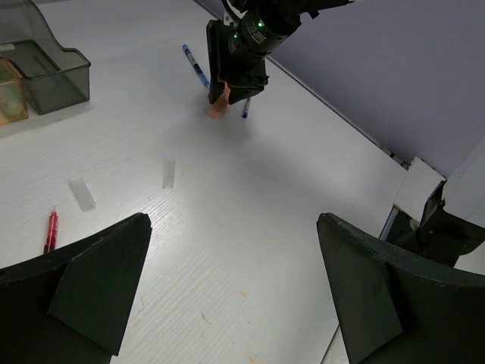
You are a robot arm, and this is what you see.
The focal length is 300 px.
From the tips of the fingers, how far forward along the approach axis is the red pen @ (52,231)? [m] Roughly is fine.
0.08 m along the approach axis.

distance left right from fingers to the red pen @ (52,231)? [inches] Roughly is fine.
Close to 8 in left.

